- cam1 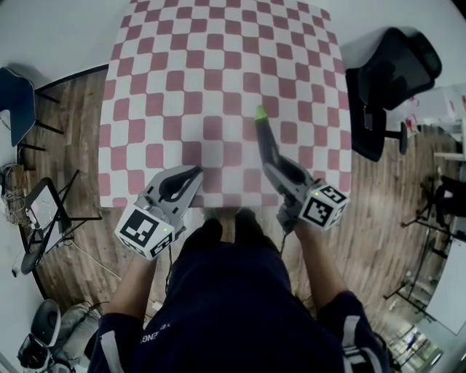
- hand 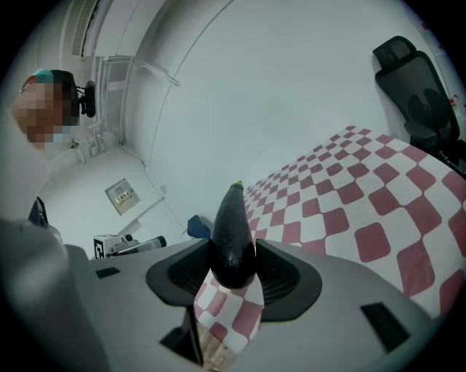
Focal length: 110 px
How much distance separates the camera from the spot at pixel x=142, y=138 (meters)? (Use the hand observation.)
1.471

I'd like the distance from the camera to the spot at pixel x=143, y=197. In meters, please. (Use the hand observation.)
1.699

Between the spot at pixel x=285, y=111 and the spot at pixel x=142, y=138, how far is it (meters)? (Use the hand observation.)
2.092

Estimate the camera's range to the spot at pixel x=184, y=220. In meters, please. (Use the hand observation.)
2.023

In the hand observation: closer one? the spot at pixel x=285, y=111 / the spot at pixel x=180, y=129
spot at pixel x=285, y=111

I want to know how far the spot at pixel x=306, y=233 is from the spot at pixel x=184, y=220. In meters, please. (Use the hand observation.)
2.171

